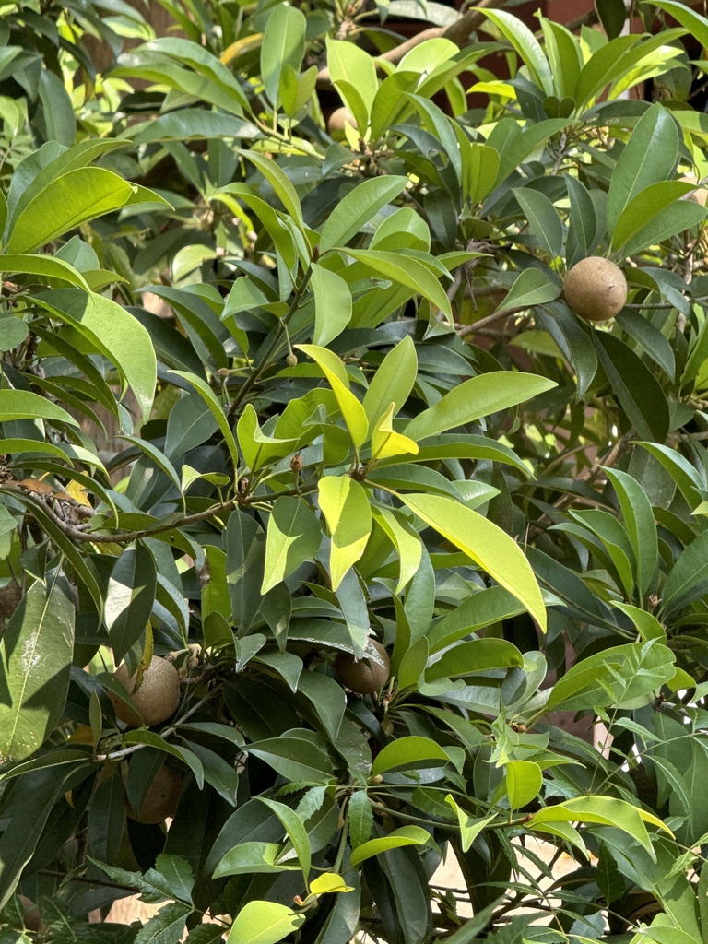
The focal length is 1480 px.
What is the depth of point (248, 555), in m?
1.115
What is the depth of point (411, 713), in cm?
118.9
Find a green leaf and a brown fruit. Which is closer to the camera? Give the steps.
Green leaf: at (476, 400), depth ≈ 101.1 cm
Brown fruit: at (148, 693), depth ≈ 115.9 cm
Compare the depths: 101.1 < 115.9
Closer: green leaf
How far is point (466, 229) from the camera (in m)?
1.455
